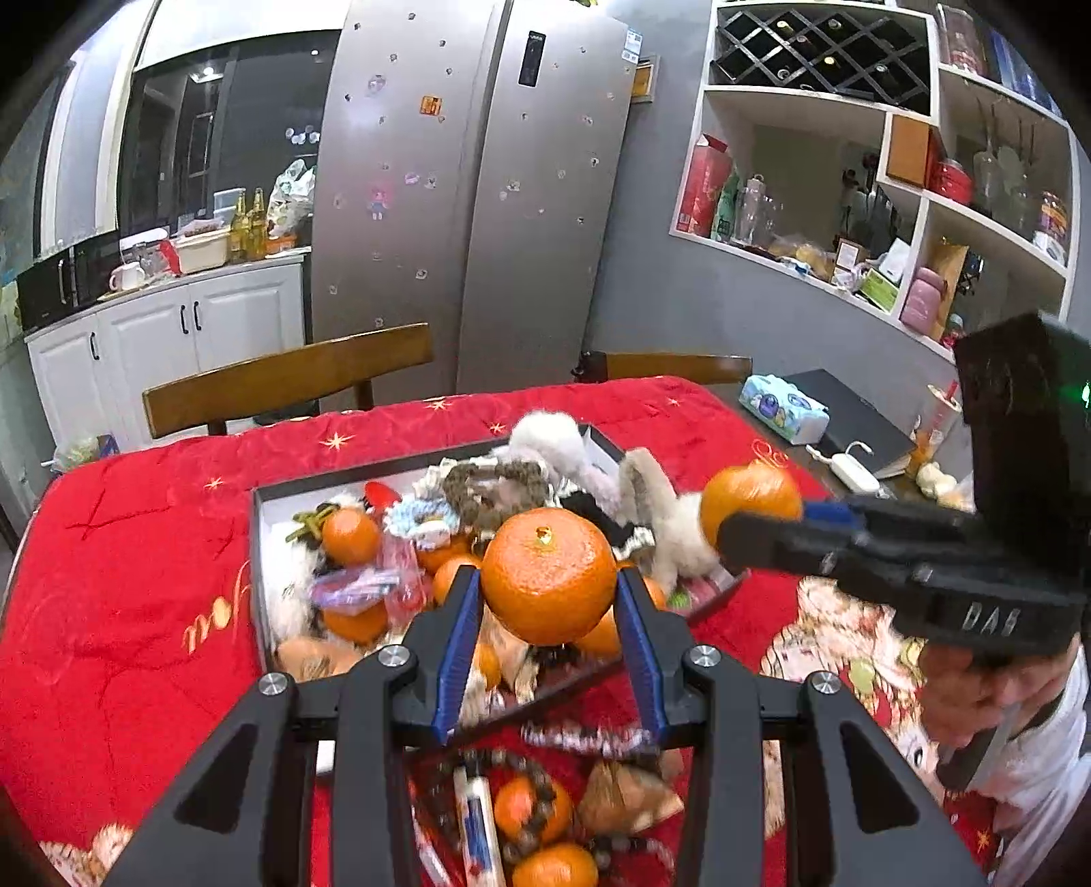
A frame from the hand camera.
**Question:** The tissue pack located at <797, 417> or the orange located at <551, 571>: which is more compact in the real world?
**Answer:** The orange.

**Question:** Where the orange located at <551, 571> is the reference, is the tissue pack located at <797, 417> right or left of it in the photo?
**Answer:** Right.

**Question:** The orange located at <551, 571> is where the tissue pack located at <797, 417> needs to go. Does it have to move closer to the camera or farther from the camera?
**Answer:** Closer.

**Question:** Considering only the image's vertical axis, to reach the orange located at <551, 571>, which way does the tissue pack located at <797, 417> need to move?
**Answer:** Down.

